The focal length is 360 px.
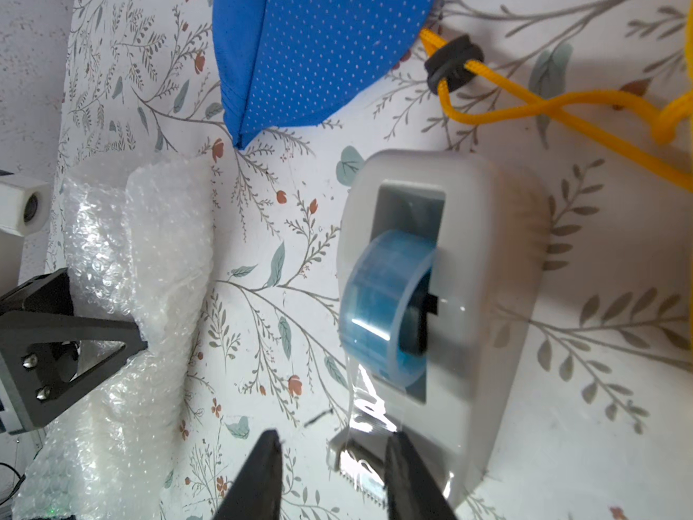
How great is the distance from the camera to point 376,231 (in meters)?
0.116

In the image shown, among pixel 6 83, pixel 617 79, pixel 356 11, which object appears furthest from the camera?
pixel 6 83

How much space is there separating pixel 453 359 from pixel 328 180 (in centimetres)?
11.7

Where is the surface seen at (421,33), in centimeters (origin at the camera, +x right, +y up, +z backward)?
(3.2, 9.1, -15.2)

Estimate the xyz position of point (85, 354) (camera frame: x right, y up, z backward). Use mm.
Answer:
(-182, -61, -241)

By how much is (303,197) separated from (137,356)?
0.145 metres

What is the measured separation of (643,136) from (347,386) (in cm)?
15.1

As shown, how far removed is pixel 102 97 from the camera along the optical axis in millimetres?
405

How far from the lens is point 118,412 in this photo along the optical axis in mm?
238

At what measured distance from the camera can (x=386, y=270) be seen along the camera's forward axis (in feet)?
0.336

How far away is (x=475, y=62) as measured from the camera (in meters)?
0.135

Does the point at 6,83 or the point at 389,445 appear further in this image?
the point at 6,83

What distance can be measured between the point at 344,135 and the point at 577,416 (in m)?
0.149

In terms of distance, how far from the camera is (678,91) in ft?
0.354

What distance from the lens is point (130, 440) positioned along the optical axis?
24.6cm

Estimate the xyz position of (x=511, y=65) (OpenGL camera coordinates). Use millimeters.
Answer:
(62, 69, -135)

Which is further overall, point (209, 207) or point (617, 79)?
point (209, 207)

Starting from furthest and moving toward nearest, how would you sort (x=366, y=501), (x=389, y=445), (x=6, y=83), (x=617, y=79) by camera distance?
1. (x=6, y=83)
2. (x=366, y=501)
3. (x=617, y=79)
4. (x=389, y=445)

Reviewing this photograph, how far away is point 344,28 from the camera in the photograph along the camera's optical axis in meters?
0.159

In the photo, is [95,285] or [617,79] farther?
[95,285]

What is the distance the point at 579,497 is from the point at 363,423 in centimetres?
7.6

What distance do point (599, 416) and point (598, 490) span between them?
0.023 meters

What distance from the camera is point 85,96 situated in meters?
0.445
